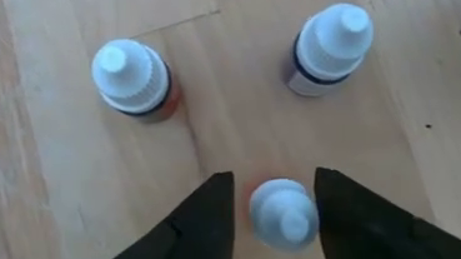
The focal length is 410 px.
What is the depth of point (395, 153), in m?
0.133
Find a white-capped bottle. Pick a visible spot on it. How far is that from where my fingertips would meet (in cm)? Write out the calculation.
Where the fingertips would meet: pixel (271, 180), depth ≈ 11.0 cm
White-capped bottle: pixel (335, 36), depth ≈ 9.3 cm
Ahead = object depth - fingertip depth = 9.3 - 11.0 = -1.7 cm
Right of the fingertips ≈ 1.3 cm
Down from the fingertips ≈ -3.6 cm
Straight-line distance = √(ahead² + right² + down²) = √((-1.7)² + 1.3² + (-3.6)²) = 4.2 cm
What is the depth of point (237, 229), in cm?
12.9
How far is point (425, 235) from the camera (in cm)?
6.8
